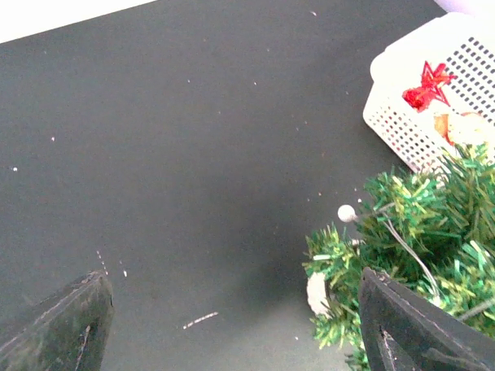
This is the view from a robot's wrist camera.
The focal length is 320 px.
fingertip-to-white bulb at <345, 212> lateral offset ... 10.1 cm to the right
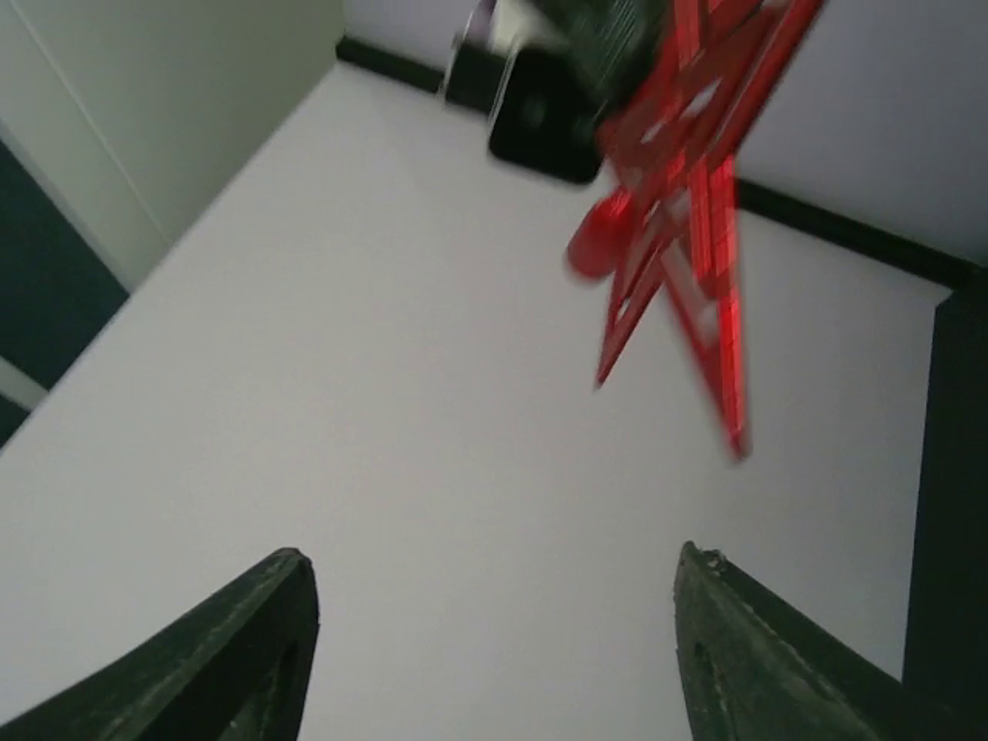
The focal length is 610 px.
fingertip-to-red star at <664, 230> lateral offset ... 2.3 cm to the right
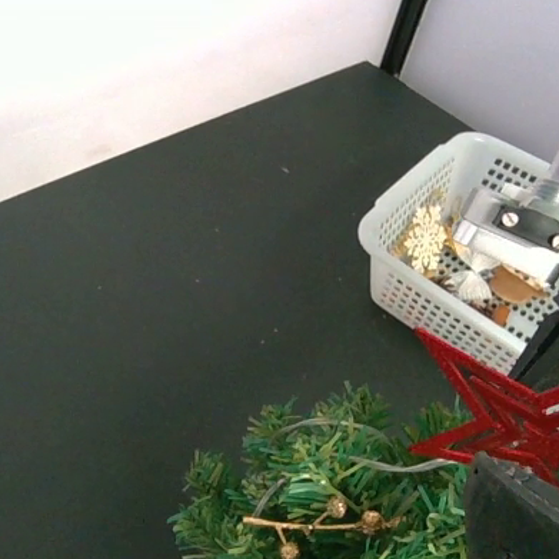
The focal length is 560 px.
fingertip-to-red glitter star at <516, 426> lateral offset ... 8.8 cm to the right
